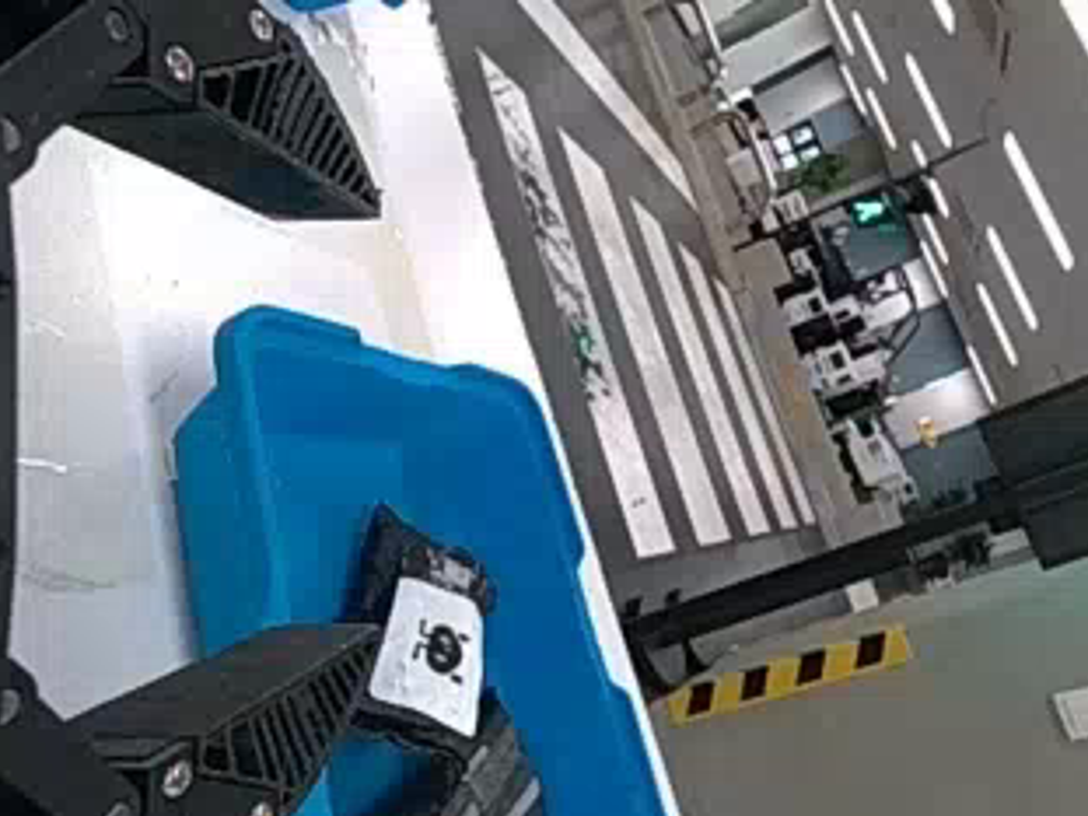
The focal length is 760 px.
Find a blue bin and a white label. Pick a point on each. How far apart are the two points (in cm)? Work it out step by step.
Blue bin: at (337, 429), depth ≈ 41.1 cm
White label: at (425, 674), depth ≈ 34.2 cm
Offset in the image plane ≈ 12.9 cm
Depth offset = 41.1 - 34.2 = 6.9 cm
Straight-line distance = sqrt(offset in the image plane^2 + depth offset^2) = sqrt(12.9^2 + 6.9^2) = 14.6 cm
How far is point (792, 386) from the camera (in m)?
7.607
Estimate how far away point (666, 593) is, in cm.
285.6
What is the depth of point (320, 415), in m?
0.388
